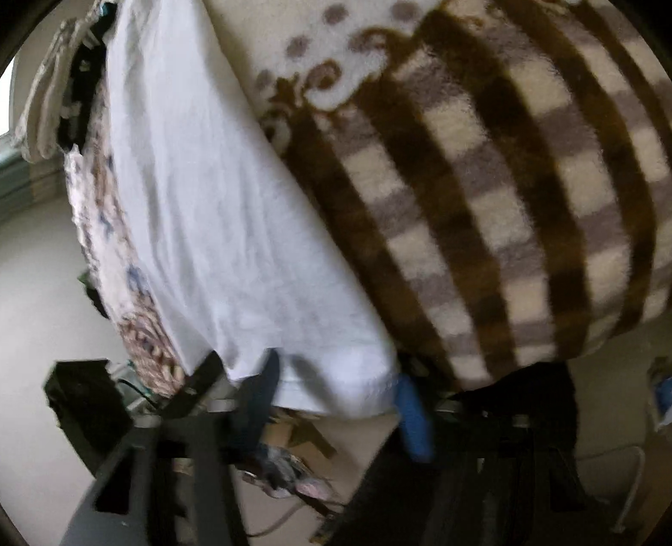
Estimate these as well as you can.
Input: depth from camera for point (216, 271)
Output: approx. 13.8 centimetres
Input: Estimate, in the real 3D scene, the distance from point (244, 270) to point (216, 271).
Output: approx. 2.7 centimetres
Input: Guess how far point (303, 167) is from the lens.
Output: approx. 10.5 centimetres
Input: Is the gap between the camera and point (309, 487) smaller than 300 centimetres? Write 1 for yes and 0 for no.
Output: 1
